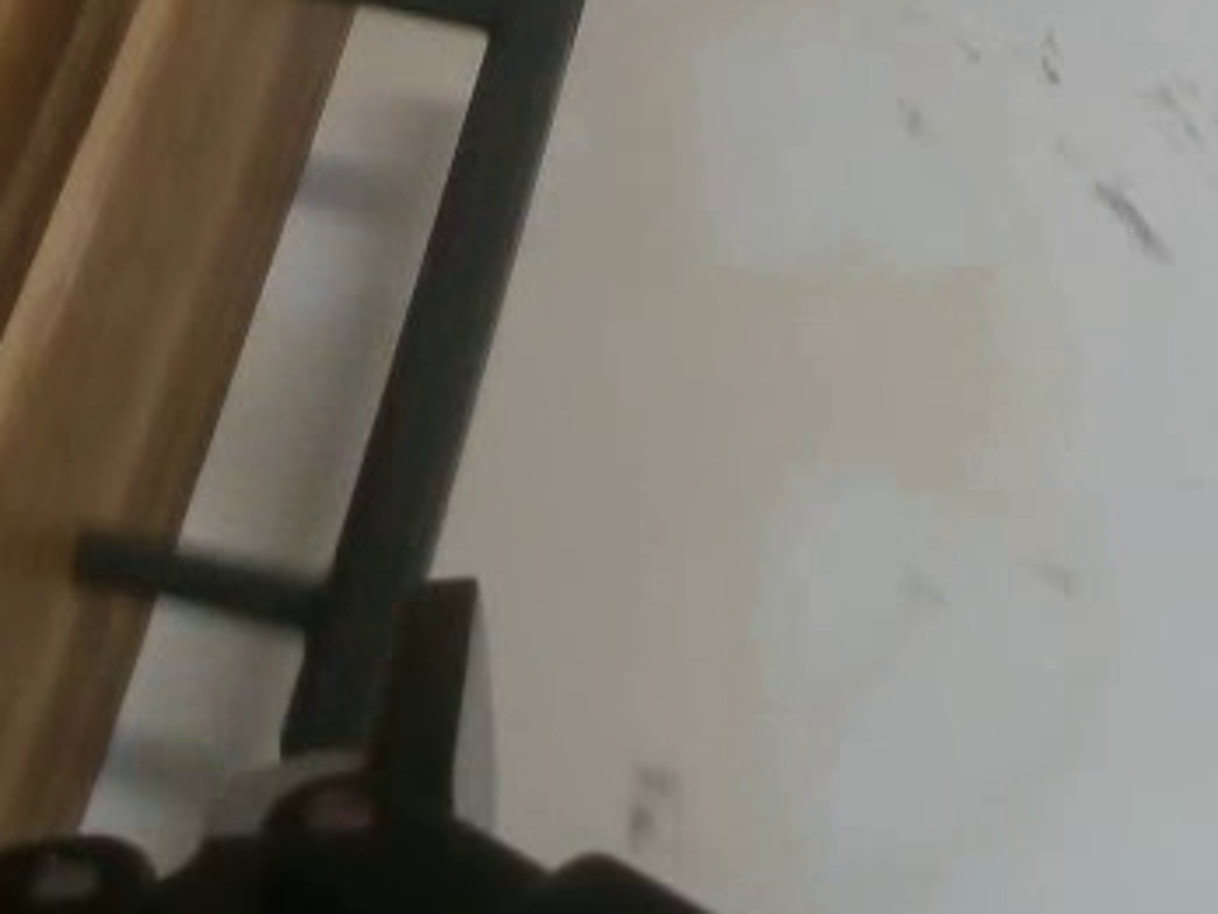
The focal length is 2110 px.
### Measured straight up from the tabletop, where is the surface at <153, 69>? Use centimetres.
11.9

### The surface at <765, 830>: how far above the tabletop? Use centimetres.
0.0

